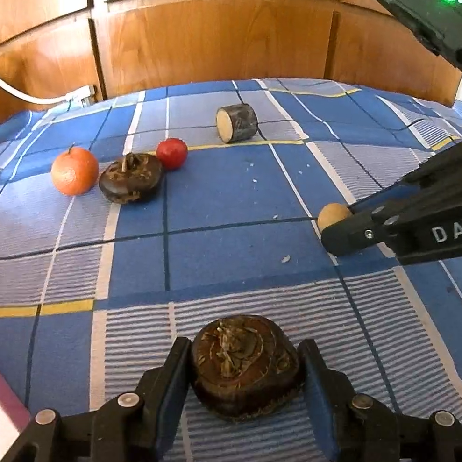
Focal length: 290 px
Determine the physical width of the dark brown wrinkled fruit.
Around 4.1 centimetres, I'd say.
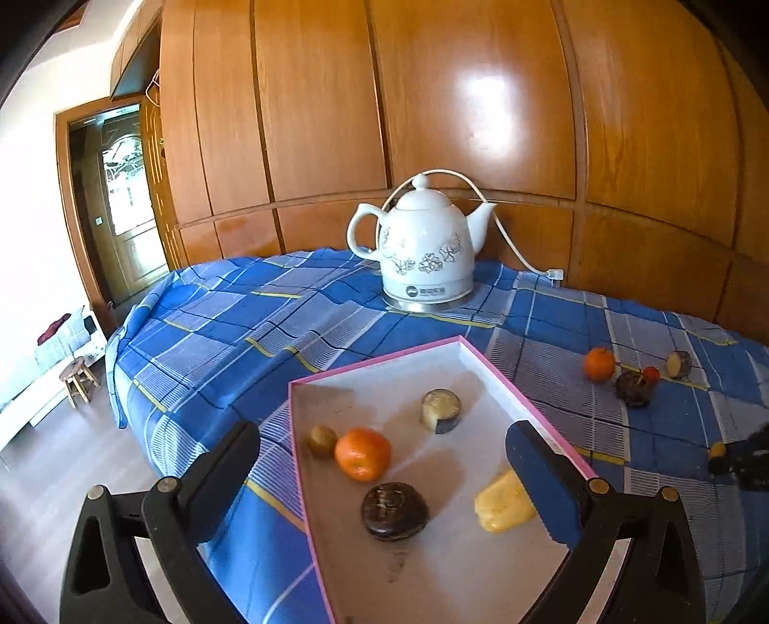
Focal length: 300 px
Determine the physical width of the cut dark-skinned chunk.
Around 3.5 centimetres, I'd say.
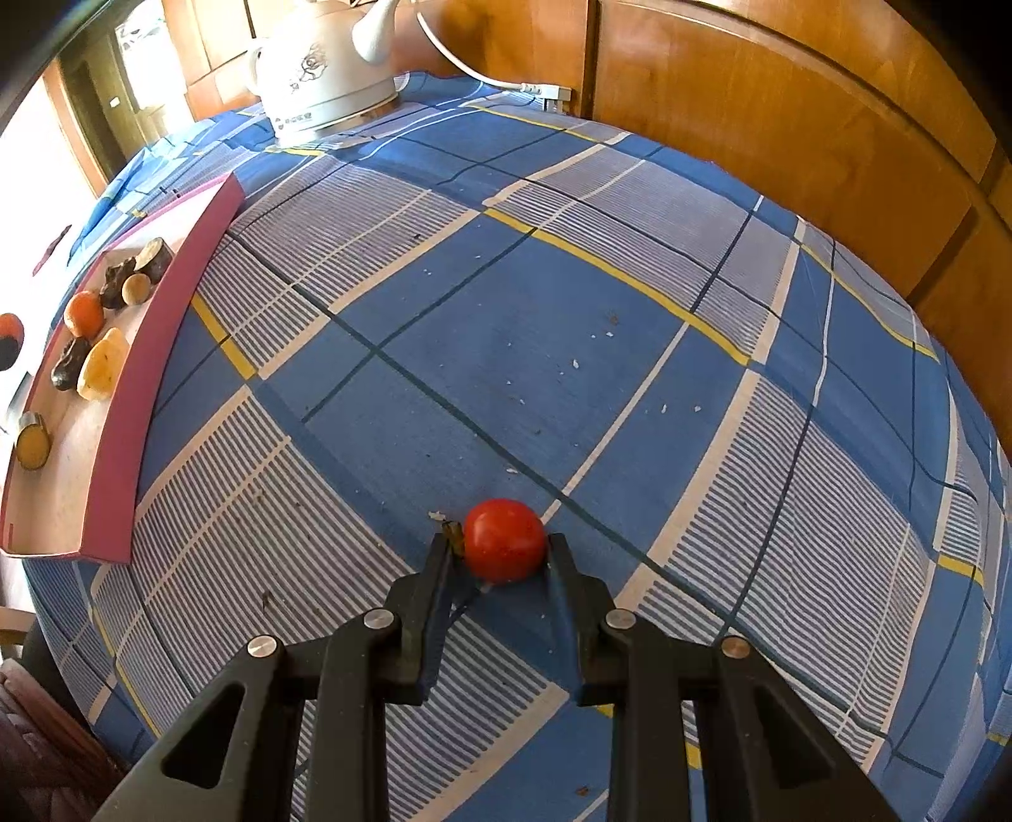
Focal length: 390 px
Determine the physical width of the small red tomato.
Around 2.5 centimetres, I'd say.
